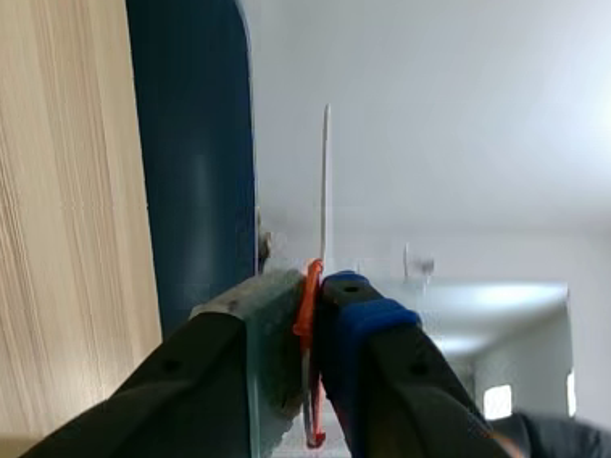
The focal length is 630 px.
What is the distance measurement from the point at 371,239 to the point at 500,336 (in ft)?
3.236

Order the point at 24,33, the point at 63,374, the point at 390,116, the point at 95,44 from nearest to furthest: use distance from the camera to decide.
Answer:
1. the point at 24,33
2. the point at 63,374
3. the point at 95,44
4. the point at 390,116

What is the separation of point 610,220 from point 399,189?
3.288 ft

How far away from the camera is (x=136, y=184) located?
51.7 centimetres

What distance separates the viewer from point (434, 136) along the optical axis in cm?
213.8

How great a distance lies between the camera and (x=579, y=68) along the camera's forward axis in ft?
5.666

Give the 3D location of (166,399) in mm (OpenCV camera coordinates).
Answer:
(-18, 22, 81)

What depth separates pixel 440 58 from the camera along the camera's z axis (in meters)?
1.740

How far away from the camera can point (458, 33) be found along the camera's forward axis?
163.2 cm

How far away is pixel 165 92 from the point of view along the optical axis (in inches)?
22.24

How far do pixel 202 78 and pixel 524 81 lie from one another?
1.454 metres

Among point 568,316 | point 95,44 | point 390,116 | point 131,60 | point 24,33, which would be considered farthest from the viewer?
point 568,316

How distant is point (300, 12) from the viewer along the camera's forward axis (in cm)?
161.0

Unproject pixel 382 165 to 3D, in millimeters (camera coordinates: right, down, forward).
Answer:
(290, -235, 2360)

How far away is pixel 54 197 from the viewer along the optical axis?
0.382 m

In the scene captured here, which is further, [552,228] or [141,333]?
[552,228]

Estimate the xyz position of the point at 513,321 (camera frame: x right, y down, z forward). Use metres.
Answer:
(1.081, 0.481, 3.173)

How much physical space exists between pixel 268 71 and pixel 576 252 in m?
1.811

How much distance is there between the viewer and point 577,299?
2829 mm

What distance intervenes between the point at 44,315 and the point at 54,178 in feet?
0.259

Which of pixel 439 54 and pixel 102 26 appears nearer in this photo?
pixel 102 26

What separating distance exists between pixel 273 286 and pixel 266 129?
208.0 centimetres

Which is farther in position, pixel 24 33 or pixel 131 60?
pixel 131 60
